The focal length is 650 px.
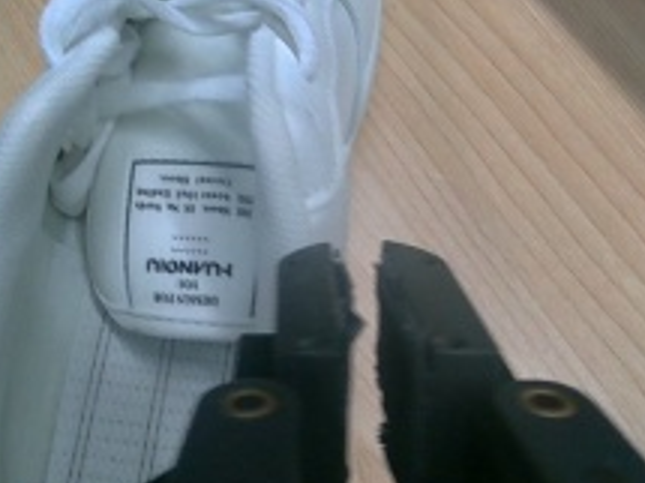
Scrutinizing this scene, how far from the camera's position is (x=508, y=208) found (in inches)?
8.98

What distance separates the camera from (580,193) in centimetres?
23.1

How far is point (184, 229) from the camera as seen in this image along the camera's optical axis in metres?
0.163

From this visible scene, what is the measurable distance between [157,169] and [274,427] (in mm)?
111

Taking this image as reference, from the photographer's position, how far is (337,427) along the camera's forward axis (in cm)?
8.0

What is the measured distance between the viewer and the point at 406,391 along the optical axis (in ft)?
0.276

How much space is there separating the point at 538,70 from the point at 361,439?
0.502 ft

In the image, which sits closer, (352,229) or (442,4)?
(352,229)

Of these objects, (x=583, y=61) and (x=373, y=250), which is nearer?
(x=373, y=250)

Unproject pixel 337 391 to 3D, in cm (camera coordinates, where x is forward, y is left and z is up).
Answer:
(8.1, -0.2, -1.9)

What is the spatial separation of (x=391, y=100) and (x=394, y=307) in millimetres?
163

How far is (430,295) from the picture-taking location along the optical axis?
0.094 metres

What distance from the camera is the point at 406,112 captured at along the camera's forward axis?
24.2 cm

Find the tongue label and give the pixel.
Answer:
[196, 250]

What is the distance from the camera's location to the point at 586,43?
0.256 metres

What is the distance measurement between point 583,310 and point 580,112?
7.6 cm

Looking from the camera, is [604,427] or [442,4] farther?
[442,4]

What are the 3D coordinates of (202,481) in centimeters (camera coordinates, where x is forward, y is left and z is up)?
(6.1, 1.1, -2.3)
